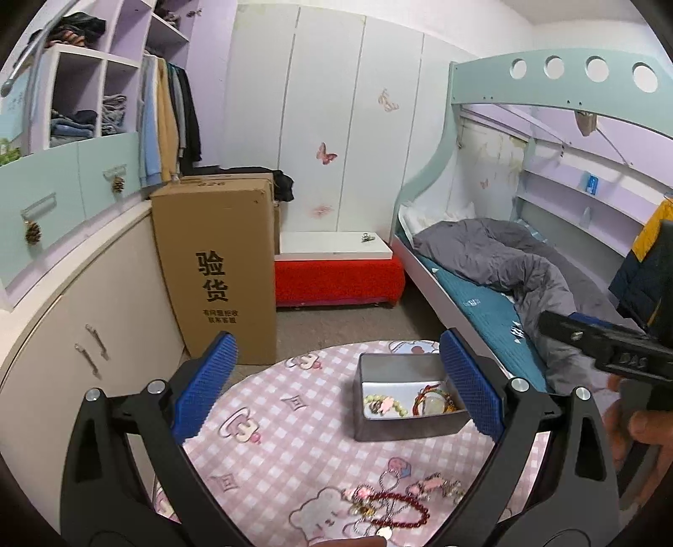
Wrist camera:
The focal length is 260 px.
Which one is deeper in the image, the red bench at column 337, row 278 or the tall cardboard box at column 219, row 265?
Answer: the red bench
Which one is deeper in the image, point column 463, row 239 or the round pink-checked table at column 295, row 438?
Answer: point column 463, row 239
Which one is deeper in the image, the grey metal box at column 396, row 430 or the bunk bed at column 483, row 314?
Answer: the bunk bed
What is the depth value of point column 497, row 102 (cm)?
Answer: 96.3 cm
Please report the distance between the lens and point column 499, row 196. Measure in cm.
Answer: 178.0 cm
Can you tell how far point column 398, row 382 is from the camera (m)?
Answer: 0.334 m
